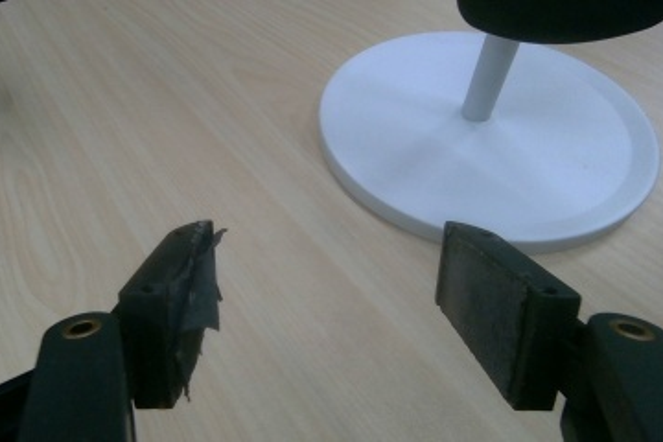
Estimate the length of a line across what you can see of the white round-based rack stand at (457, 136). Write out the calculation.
True size ~ 20.1 cm
Edge pixels: (321, 118), (658, 163)
Size in pixels = sqrt((658 - 321)**2 + (163 - 118)**2) = 340 px
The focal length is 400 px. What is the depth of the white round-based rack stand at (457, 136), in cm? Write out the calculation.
Distance = focal length * true size / size in pixels = 400 * 20.1 / 340 = 23.6 cm
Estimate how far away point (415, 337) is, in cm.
18.8
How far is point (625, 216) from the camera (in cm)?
21.3
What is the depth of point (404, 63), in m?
0.300
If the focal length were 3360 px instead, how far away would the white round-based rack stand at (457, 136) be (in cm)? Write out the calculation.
Distance = focal length * true size / size in pixels = 3360 * 20.1 / 340 = 198.6 cm
